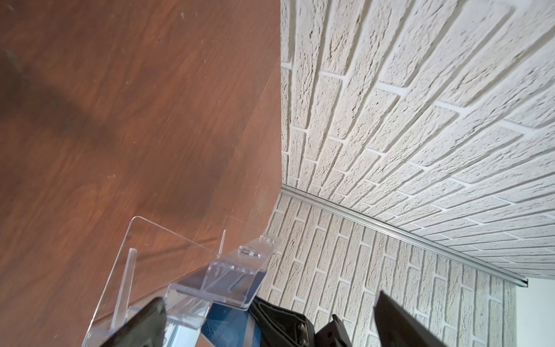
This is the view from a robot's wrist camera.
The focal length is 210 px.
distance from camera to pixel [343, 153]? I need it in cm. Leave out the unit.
56.5
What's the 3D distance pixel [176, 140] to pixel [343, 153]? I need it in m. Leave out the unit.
0.468
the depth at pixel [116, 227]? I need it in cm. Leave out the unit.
14.2
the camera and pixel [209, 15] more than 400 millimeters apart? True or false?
False
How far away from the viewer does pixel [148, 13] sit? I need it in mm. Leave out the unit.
122
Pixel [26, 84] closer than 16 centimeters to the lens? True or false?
True
